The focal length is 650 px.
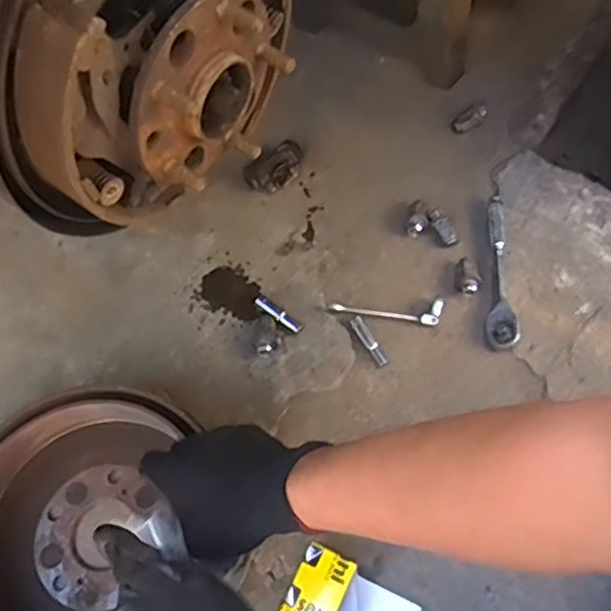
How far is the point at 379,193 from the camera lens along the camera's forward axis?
851 mm

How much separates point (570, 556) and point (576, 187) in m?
0.635

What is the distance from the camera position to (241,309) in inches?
30.20

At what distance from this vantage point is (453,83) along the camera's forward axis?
94.2 centimetres

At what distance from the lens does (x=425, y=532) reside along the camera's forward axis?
0.350m

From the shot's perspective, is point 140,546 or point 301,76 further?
point 301,76

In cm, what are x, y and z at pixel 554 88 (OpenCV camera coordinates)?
(36.1, -31.4, 94.7)

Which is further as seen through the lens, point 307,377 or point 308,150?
point 308,150

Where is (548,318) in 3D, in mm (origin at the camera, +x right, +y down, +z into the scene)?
(279, 15, 750)

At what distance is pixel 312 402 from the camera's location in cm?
72.0

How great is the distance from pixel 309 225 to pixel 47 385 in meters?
0.365

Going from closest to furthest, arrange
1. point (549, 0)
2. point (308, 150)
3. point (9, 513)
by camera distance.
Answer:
point (9, 513) < point (308, 150) < point (549, 0)

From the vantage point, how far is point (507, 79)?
3.085ft

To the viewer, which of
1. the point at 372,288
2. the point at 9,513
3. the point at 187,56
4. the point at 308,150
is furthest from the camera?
the point at 308,150

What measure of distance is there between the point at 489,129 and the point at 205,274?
425mm

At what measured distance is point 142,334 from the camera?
2.510ft

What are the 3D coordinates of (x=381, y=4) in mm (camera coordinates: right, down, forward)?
(108, -428, 928)

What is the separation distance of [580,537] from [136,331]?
0.574 meters

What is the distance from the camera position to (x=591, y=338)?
2.414 feet

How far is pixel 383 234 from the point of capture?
2.678ft

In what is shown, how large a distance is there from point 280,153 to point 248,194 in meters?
0.069

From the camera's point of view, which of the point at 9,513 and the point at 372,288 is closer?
the point at 9,513

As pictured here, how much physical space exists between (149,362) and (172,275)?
0.112 meters
